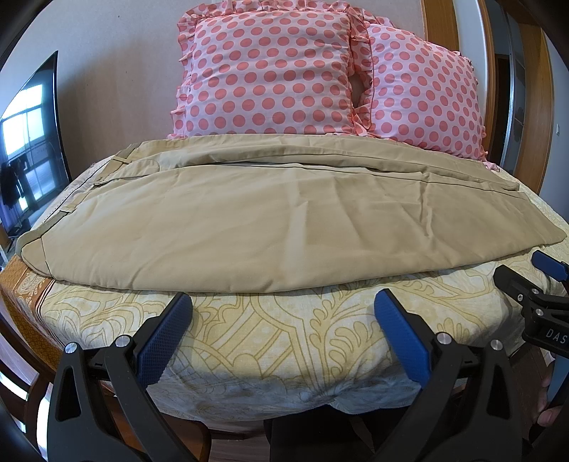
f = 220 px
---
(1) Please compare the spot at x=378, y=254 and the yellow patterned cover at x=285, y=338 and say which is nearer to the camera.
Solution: The yellow patterned cover at x=285, y=338.
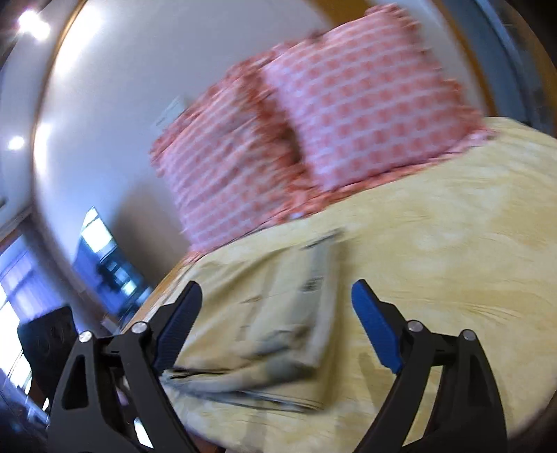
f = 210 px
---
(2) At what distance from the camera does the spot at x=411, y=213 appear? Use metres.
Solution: Roughly 0.250 m.
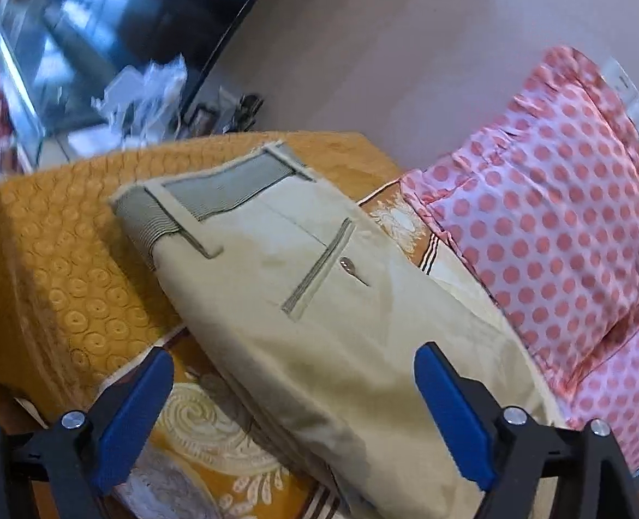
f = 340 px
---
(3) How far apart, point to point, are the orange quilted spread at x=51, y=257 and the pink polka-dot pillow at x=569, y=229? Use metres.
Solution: Roughly 0.607 m.
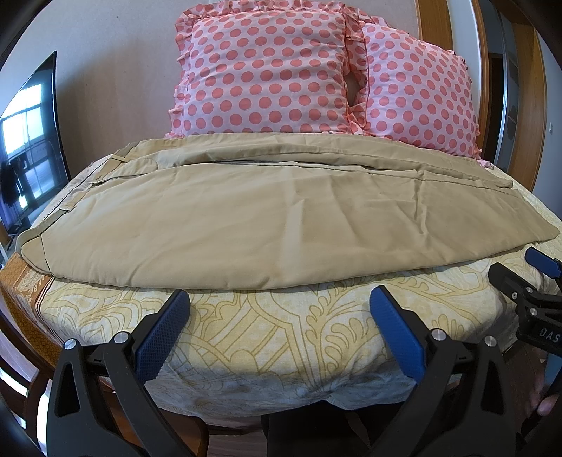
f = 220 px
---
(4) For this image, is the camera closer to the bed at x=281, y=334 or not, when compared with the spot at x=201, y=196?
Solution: Yes.
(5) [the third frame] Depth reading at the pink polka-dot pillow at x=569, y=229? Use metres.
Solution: Roughly 0.427 m.
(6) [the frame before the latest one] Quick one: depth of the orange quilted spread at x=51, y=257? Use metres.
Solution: Roughly 0.109 m.
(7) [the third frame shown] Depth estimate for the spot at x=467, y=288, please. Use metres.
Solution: Roughly 0.425 m.
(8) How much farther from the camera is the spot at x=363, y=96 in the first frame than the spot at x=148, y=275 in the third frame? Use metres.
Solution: 0.349 m.
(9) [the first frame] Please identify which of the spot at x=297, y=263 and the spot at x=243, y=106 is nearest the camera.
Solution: The spot at x=297, y=263.
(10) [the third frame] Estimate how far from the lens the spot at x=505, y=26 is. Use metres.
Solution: Roughly 0.443 m.
